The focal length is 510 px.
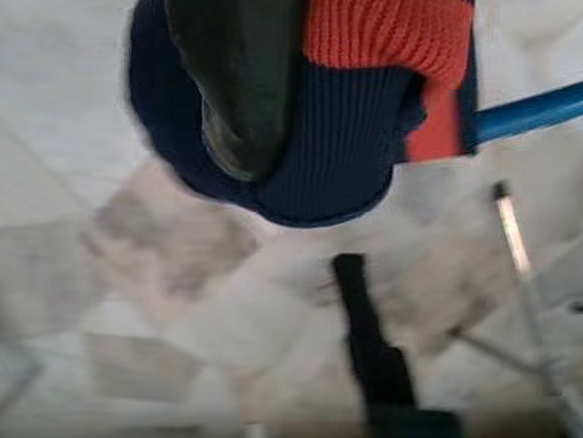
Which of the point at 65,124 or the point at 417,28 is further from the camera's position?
the point at 65,124

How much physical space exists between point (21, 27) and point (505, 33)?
765 mm

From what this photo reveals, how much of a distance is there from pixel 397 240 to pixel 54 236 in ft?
2.175

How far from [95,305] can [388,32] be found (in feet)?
3.564

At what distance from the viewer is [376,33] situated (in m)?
0.061

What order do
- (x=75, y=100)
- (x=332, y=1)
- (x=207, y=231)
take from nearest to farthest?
(x=332, y=1) < (x=75, y=100) < (x=207, y=231)

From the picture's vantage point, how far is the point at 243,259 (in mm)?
1017

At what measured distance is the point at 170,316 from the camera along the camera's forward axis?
42.82 inches

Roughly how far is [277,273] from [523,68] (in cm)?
58.8

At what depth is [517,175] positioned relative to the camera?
99.9cm

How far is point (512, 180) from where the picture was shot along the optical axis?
3.290ft

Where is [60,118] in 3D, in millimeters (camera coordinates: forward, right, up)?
(796, -374, 163)

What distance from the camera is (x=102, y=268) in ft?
3.223

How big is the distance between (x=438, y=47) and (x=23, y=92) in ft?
2.790

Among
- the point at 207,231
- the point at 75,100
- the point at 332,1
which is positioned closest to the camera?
the point at 332,1

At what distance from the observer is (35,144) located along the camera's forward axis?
32.04 inches

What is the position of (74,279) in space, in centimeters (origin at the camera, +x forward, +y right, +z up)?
(98.9, -43.0, -12.0)

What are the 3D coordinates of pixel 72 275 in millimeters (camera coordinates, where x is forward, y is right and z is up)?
(981, -432, -111)

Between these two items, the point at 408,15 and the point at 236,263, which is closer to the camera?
the point at 408,15

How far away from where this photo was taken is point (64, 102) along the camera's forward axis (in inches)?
30.89

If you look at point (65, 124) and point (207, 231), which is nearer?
point (65, 124)

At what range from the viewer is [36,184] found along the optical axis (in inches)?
33.55

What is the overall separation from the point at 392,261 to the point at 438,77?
1032mm
